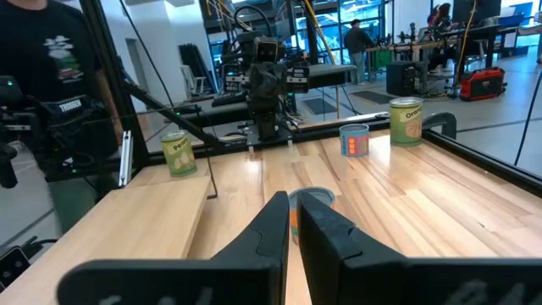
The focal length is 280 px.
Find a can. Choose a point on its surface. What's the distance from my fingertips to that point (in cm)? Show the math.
Where the fingertips would meet: at (295, 200), depth ≈ 10.9 cm
Can: at (405, 113), depth ≈ 59.7 cm
Forward = object depth − fingertip depth = 59.7 − 10.9 = 48.8 cm
Right of the fingertips ≈ 28.8 cm
Down from the fingertips ≈ -10.7 cm
Straight-line distance = √(forward² + right² + down²) = √(48.8² + 28.8² + (-10.7)²) = 57.7 cm
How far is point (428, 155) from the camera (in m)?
0.561
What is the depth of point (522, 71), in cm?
490.9
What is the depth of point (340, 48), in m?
4.948
